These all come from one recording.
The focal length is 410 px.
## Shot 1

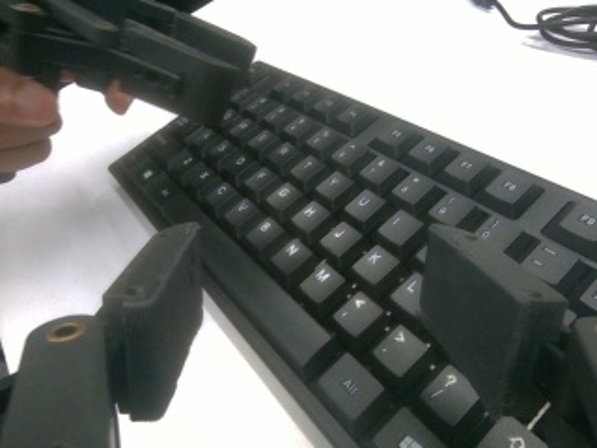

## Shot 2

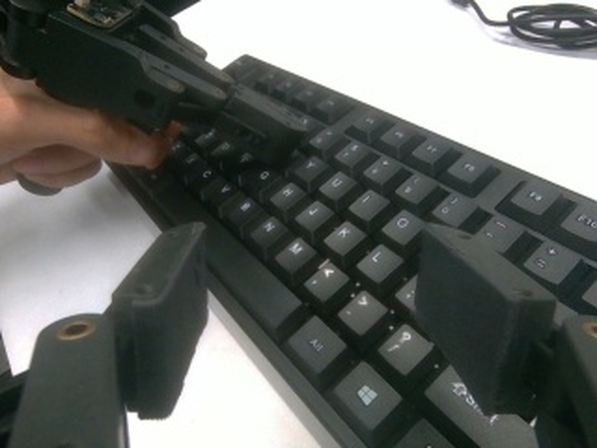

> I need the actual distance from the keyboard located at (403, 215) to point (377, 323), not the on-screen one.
5.0 centimeters
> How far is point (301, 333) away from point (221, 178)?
10.2 centimeters
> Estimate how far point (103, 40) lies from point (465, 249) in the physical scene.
15.6 centimeters
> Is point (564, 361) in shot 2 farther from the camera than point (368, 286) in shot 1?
no
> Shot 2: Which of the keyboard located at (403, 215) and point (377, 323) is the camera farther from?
the keyboard located at (403, 215)
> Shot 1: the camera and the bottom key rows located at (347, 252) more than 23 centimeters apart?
no
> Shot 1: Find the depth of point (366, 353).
14.0 centimeters
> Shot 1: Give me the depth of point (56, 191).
26.9 centimeters
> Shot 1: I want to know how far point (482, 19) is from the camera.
27.9 centimeters
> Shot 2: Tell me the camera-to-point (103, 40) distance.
15.8 centimeters
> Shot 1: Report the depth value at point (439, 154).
18.5 centimeters
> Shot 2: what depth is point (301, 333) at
14.8 centimeters
